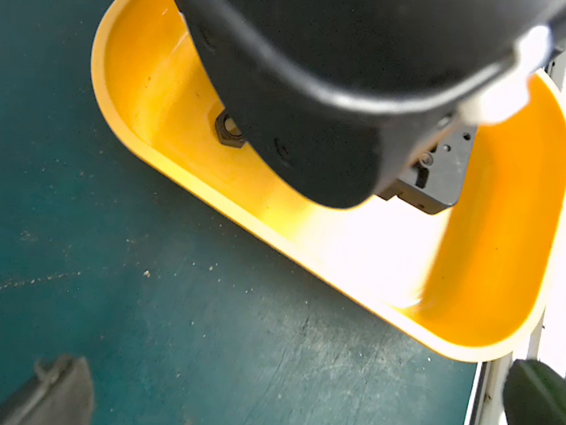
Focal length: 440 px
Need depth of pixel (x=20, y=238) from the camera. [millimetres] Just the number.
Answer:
227
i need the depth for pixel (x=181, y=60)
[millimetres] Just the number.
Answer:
254
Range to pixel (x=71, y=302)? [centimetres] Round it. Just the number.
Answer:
23
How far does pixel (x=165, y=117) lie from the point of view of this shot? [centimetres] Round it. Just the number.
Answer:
25
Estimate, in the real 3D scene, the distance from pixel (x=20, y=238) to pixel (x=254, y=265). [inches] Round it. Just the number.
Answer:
5
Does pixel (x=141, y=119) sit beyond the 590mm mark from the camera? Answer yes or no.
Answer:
No.
